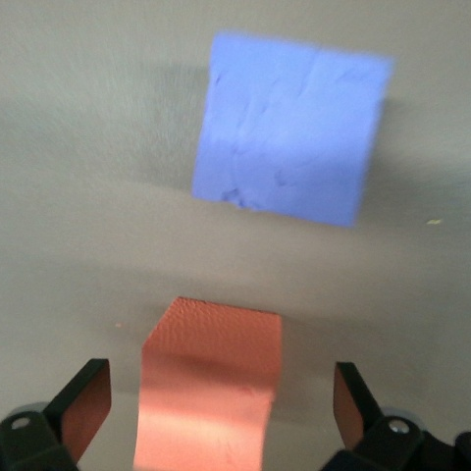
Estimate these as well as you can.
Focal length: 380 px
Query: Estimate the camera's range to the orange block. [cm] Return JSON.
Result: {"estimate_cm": 15.6}
